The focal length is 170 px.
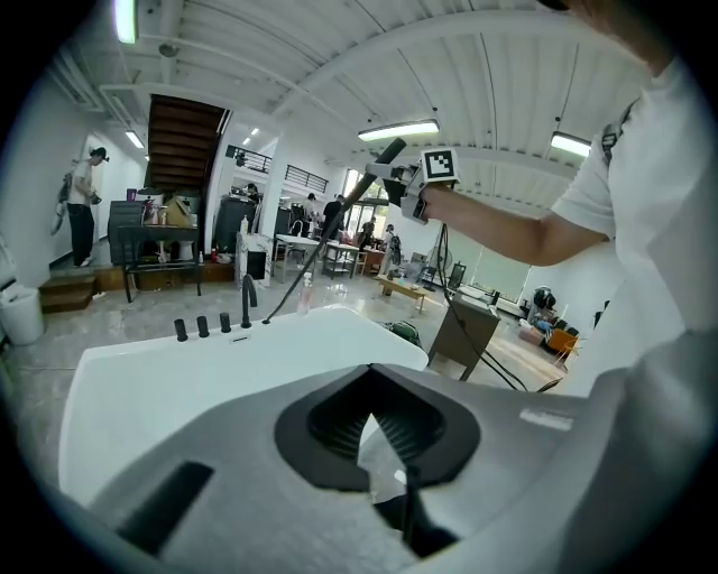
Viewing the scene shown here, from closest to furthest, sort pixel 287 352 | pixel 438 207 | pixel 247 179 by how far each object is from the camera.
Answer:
pixel 438 207 → pixel 287 352 → pixel 247 179

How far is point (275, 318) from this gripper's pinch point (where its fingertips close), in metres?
0.914

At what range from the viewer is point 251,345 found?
0.726 metres

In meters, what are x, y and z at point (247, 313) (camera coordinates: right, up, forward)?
(-0.555, -0.138, 0.712)

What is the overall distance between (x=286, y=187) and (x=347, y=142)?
5742 millimetres

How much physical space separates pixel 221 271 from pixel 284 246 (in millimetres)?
1238

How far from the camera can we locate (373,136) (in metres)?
2.009

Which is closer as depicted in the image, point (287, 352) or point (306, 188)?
point (287, 352)

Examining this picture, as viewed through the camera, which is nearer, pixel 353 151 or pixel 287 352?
pixel 287 352

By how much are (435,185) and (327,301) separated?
2.649 metres

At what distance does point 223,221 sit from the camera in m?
2.182

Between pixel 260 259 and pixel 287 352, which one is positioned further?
pixel 260 259

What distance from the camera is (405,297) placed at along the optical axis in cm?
395.5

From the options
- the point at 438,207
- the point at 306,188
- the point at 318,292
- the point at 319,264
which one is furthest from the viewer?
the point at 306,188

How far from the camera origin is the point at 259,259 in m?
2.258

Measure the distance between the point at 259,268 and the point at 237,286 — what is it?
1.595ft

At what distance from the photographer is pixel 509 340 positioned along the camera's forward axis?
276.3 cm

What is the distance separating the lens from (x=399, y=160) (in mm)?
3183

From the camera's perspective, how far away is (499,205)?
324.6 centimetres

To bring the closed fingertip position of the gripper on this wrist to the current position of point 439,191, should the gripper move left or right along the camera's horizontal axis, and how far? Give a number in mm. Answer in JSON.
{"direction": "right", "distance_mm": 147}

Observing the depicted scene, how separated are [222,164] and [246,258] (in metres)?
2.394

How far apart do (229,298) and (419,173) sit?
8.303ft

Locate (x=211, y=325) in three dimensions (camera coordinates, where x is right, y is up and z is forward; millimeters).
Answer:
(-1545, -420, 1357)

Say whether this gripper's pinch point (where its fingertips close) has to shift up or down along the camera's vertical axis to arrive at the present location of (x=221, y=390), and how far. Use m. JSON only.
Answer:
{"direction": "down", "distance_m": 0.463}

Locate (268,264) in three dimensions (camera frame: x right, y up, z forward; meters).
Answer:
(-1.455, 0.314, 2.391)

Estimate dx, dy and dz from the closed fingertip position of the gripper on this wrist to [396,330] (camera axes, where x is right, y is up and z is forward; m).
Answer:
(0.381, -0.490, 1.843)

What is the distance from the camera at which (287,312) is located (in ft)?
6.892
